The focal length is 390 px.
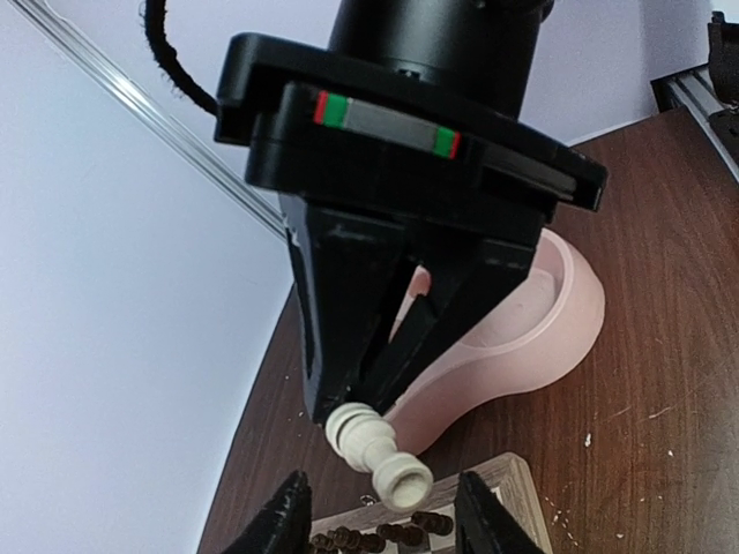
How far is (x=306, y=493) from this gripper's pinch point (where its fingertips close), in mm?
21

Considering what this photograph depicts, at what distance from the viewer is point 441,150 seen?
7.2 centimetres

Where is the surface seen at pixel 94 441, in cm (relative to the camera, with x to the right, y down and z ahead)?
(-41.1, 22.0, 42.5)

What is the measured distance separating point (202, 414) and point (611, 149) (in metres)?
0.70

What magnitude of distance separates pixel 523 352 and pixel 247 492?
1.352ft

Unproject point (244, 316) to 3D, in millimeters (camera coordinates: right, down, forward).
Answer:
(-248, 52, 678)

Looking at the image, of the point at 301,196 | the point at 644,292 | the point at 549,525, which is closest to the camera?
the point at 301,196

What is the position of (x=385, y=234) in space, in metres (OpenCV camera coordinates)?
(0.001, -0.011, 0.077)

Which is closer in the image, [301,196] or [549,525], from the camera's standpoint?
[301,196]

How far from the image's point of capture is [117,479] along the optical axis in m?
0.43

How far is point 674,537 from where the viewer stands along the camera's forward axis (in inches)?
6.35

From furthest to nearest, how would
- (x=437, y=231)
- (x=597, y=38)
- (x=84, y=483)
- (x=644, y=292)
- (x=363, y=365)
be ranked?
(x=84, y=483), (x=597, y=38), (x=644, y=292), (x=363, y=365), (x=437, y=231)

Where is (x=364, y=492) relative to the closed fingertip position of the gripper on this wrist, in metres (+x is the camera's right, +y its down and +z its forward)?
(-0.017, 0.148, 0.254)

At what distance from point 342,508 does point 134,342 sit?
406 millimetres

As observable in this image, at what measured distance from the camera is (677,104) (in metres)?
0.37

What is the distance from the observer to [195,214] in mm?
652

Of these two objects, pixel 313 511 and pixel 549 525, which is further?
pixel 313 511

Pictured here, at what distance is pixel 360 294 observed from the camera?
86 mm

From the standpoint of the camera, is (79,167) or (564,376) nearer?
(564,376)

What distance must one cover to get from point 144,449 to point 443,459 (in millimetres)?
450

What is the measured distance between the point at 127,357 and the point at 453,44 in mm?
609

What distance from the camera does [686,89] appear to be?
346 mm

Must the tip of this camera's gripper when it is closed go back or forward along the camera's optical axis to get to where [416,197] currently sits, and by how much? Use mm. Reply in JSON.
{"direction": "back", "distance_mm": 18}

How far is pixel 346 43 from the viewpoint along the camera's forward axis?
3.10 inches

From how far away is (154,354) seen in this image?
536 millimetres

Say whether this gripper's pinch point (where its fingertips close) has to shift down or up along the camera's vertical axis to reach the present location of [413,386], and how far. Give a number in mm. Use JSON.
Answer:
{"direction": "down", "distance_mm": 30}
